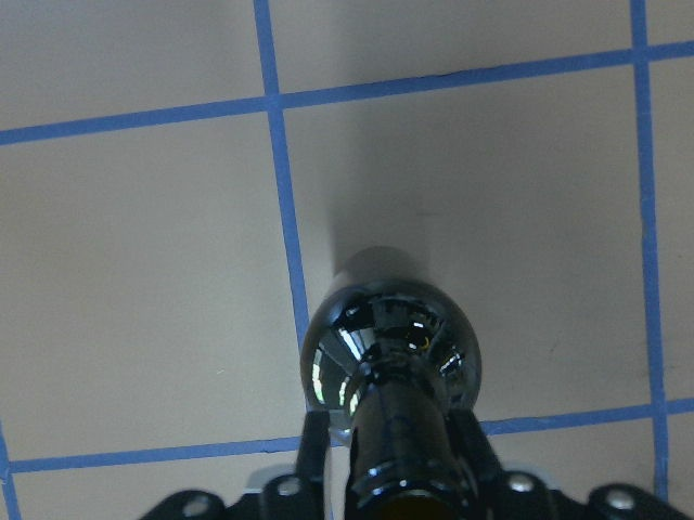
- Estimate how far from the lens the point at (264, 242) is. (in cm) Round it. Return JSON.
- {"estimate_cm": 35}
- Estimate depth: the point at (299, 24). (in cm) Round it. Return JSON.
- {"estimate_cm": 33}
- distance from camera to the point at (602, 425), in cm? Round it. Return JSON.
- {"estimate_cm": 35}
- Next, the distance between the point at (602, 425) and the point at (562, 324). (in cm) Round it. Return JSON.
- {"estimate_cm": 8}
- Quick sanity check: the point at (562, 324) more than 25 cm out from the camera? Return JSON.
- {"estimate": true}
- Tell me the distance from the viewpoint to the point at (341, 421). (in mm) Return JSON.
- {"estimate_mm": 187}
